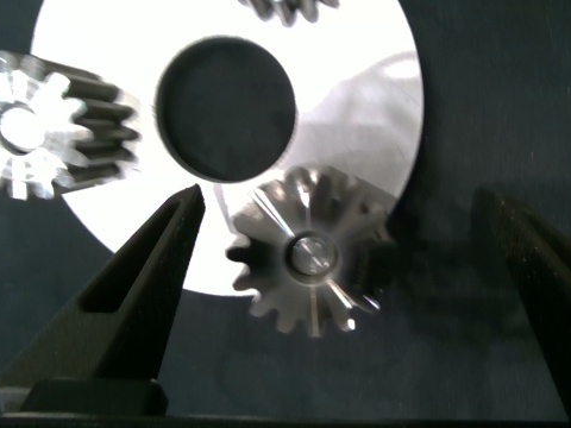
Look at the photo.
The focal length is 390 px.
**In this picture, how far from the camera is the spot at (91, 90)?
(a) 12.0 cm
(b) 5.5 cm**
(a) 12.0 cm

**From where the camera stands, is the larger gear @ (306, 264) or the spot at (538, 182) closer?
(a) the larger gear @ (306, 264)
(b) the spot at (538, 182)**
(a) the larger gear @ (306, 264)

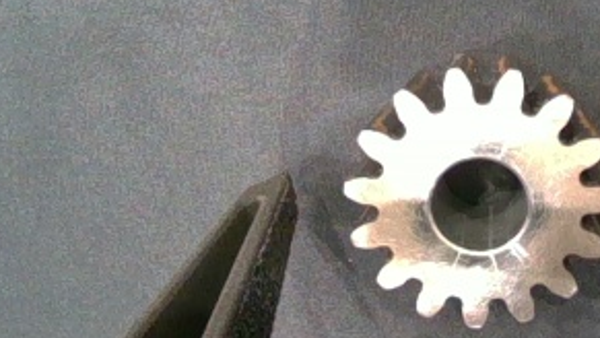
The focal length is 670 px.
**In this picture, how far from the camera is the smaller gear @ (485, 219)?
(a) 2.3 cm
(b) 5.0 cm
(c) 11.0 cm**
(c) 11.0 cm

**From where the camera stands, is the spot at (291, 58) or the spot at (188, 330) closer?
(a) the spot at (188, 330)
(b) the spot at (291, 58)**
(a) the spot at (188, 330)

